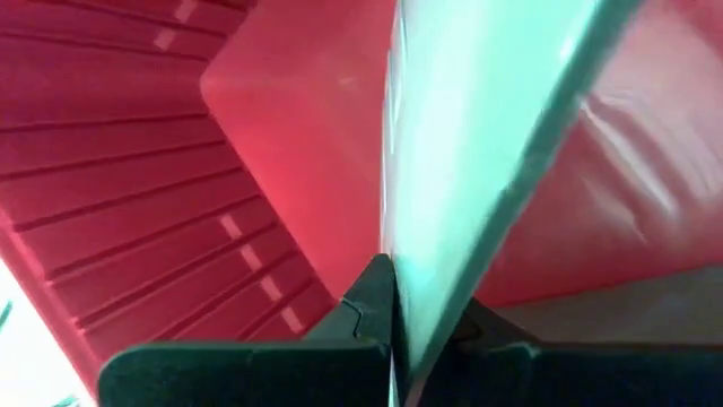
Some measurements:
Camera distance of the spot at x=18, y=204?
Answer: roughly 8.0 inches
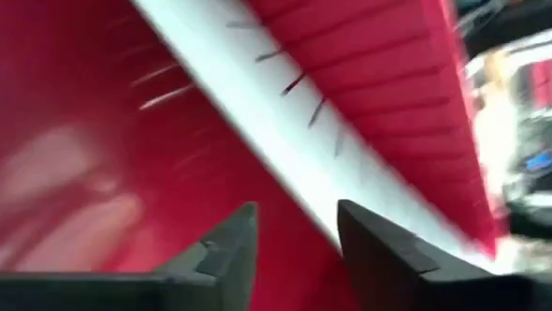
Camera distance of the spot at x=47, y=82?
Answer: roughly 8.5 inches
